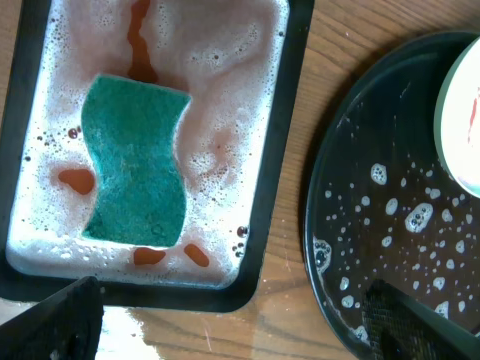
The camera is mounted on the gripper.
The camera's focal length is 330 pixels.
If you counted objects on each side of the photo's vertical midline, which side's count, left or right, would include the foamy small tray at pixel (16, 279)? left
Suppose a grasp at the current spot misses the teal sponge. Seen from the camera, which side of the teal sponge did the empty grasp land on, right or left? right
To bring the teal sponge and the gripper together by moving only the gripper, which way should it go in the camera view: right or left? left
